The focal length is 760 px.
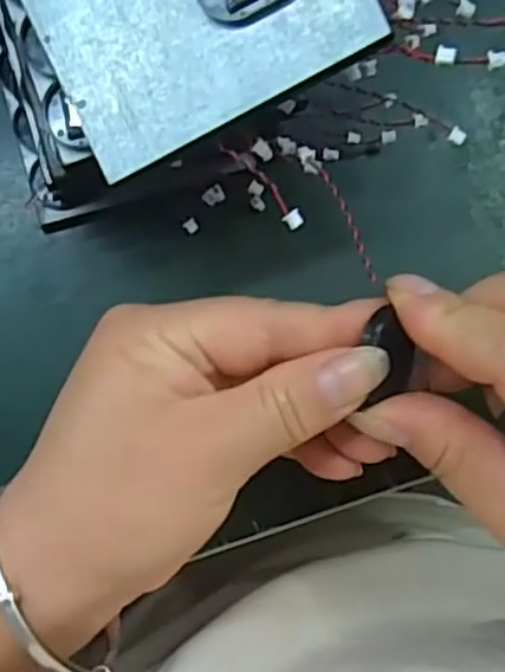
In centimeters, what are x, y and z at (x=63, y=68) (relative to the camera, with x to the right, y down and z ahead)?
(-5.0, -6.9, 20.2)

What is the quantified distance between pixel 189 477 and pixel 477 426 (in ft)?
0.258

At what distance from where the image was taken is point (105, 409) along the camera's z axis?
0.636 ft

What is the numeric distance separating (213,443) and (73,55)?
4.19 inches

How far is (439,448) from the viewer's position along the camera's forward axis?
20.6cm

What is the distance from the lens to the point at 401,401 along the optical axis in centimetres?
21.0

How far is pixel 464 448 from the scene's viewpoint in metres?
0.205

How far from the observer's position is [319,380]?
202 millimetres

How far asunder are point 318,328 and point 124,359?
0.172 feet

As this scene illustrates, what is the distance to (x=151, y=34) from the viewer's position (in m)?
0.200

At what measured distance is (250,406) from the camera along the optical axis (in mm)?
197

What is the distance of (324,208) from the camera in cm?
28.3

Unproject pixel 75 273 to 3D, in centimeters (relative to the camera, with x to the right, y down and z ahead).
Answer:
(-6.4, -2.2, 27.4)

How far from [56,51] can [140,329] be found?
0.245 ft

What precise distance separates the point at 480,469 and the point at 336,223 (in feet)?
0.379

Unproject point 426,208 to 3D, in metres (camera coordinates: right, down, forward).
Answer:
(0.064, -0.046, 0.291)

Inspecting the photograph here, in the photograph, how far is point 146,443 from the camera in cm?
19.0

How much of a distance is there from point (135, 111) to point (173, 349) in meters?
0.062
